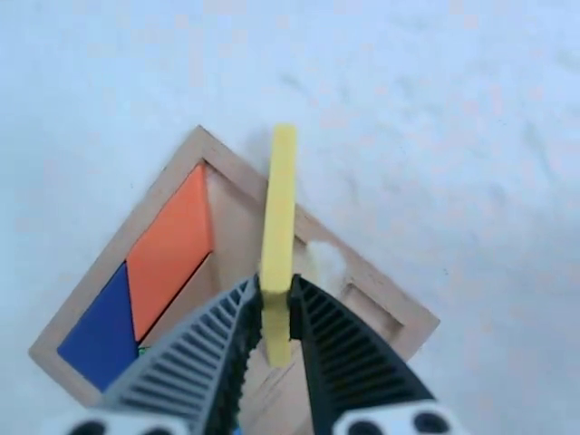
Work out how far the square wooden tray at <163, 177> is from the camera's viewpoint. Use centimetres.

16.8 centimetres

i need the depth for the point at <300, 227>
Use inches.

6.5 inches

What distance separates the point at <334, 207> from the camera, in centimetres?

16.5 centimetres

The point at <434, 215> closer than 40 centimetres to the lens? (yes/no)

Yes

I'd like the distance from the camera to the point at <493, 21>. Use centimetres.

15.7 centimetres

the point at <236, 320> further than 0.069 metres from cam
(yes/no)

Yes

